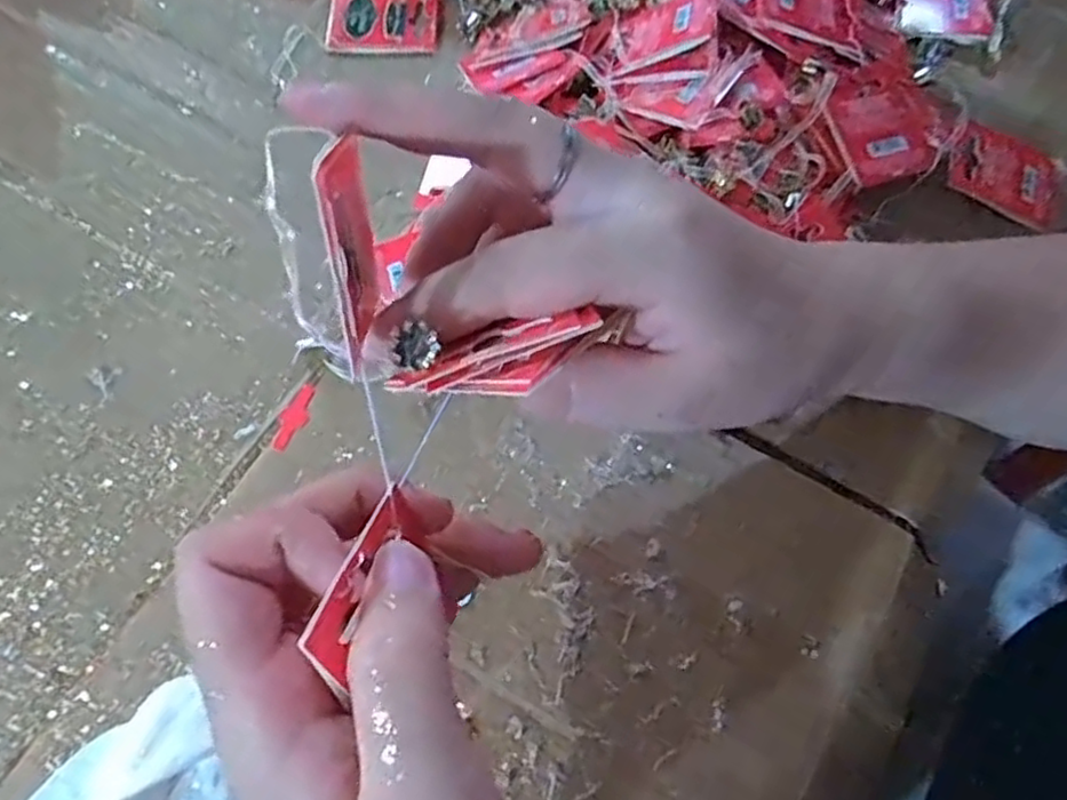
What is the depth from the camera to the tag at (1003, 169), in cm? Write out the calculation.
Opposite edges: (950, 149), (1059, 206)
Physical size across the line of sight ≈ 6.3 cm
Size in pixels = √((1059 − 950)² + (206 − 149)²) = 123 px
Focal length ≈ 740 px
Distance = focal length × physical size ÷ size in pixels = 740 × 6.3 ÷ 123 = 37.9 cm
